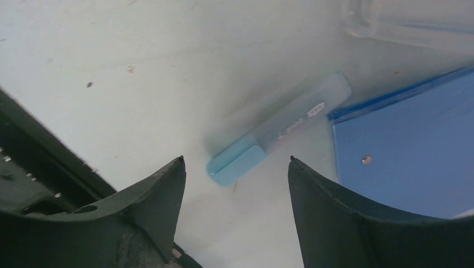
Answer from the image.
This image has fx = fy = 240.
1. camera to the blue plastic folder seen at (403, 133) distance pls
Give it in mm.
180 mm.
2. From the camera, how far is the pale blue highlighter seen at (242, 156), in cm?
17.3 cm.
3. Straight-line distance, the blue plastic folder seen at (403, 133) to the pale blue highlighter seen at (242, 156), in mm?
123 mm.
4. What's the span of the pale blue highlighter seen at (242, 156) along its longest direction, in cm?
12.1 cm.
